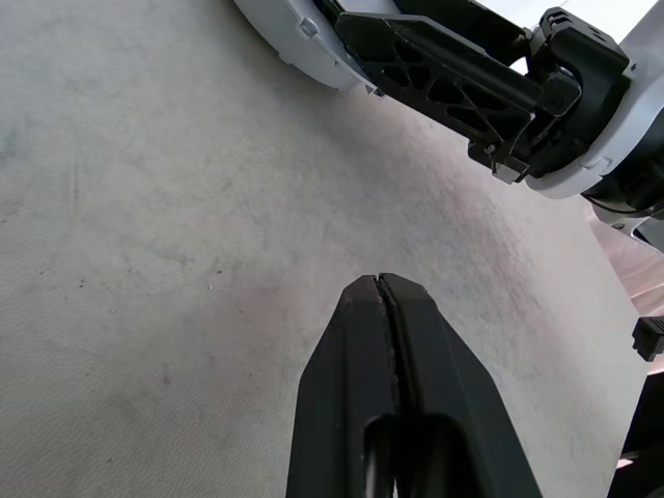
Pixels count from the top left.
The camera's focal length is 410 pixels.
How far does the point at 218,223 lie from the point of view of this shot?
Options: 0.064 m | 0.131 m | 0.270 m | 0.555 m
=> 0.131 m
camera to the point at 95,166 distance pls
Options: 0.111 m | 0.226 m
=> 0.111 m
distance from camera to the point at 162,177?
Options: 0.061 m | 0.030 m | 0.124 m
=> 0.124 m
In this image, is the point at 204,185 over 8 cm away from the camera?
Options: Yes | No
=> Yes
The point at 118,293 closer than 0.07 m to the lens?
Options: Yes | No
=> No
